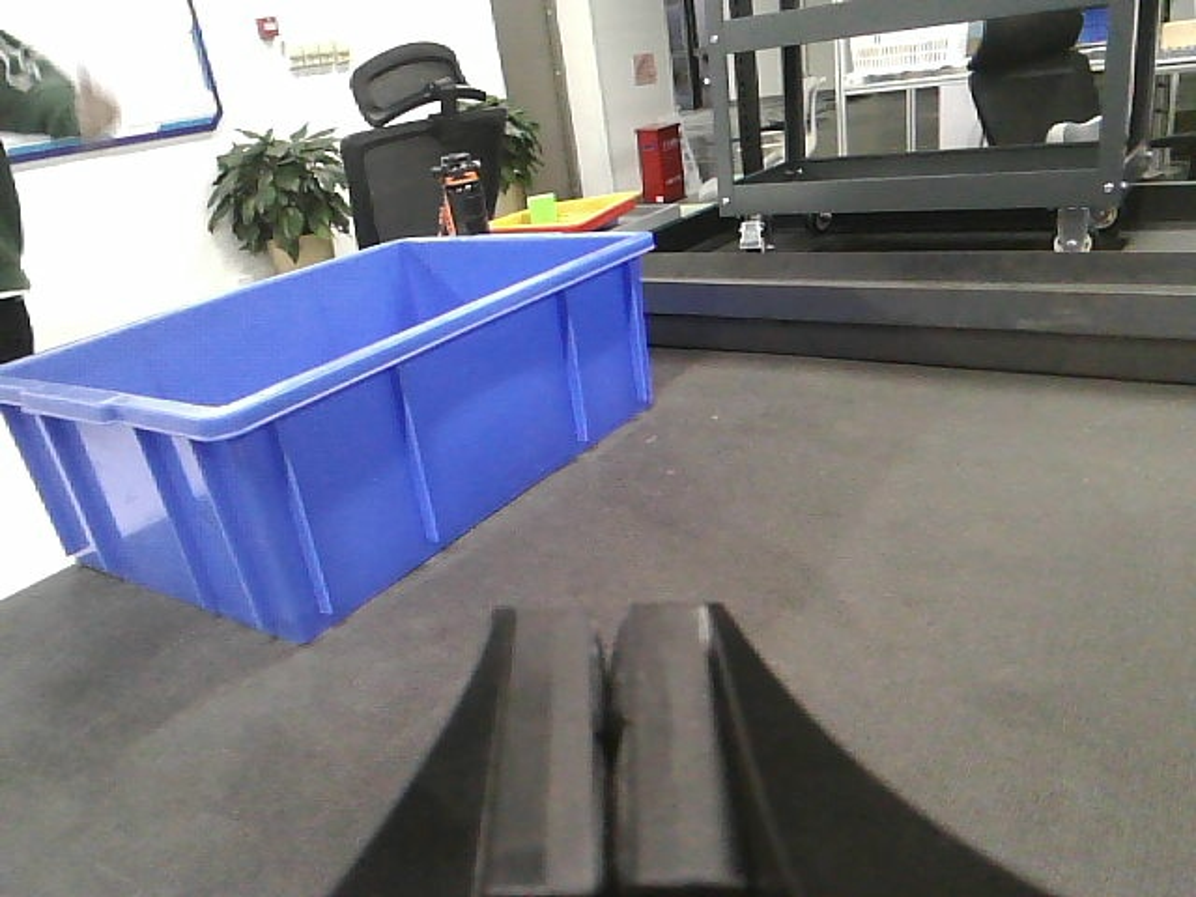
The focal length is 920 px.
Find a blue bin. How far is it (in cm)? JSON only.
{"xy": [258, 453], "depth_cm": 56.7}
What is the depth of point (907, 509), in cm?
65.4
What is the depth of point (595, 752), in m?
0.085
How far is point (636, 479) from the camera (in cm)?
76.7
